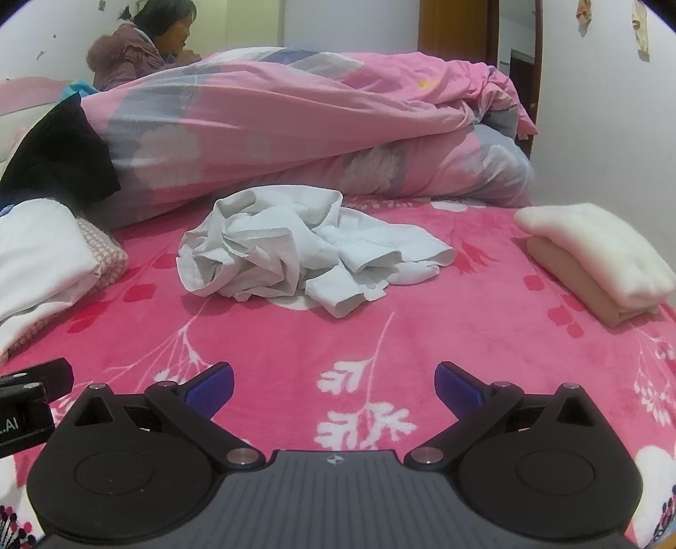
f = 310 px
Depth reading at the bundled pink quilt at (296, 127) (mm)? A rough figure will do. 463mm
Find the depth of the pink floral bedspread at (296, 338). Report lengths in mm. A rough figure will do. 311mm
Along the optical axis, what's the offset from pixel (147, 366) to pixel (401, 171) (mm)? A rough figure will do. 365mm
Is pixel (293, 110) less than 200mm out from the lens? Write 1 for yes and 0 for no. 0
Pixel (112, 257) and pixel (361, 341): which one is nearer to the camera? Pixel (361, 341)
What's the distance from my viewpoint to pixel (90, 275) (mm)? A rough figure will do. 322mm
What is the depth value of pixel (567, 279) (mm)? A rough figure will do. 416mm
Taking depth into account, what's the distance between the bundled pink quilt at (296, 127) and the pink floral bedspread at (296, 338) (mm)? A rough figure will do. 350mm
